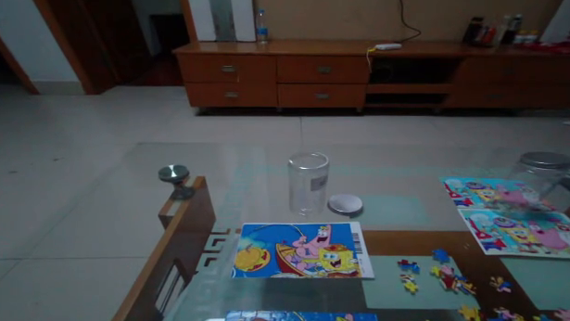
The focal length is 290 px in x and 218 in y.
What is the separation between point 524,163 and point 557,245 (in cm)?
15.0

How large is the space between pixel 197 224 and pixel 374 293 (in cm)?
37.4

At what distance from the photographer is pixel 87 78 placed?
200.9 cm

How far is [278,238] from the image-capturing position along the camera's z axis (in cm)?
38.3

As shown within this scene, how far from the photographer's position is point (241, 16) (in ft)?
5.306

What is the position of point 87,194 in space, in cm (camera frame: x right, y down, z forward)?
(-74.2, 17.1, 113.4)

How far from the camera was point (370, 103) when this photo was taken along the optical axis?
1.578 m

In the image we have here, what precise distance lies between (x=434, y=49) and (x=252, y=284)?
5.827 ft

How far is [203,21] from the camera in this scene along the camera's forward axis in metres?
1.651

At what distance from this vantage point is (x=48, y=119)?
175.3cm

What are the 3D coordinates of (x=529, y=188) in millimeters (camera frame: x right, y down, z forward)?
(414, 64, 464)

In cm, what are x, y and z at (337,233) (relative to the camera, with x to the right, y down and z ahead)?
(7.2, 13.2, 38.7)

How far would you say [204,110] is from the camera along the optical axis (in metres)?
1.722

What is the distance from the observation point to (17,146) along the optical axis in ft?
4.843

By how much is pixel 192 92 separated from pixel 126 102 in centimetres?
67.3

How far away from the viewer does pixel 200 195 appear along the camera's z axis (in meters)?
0.614
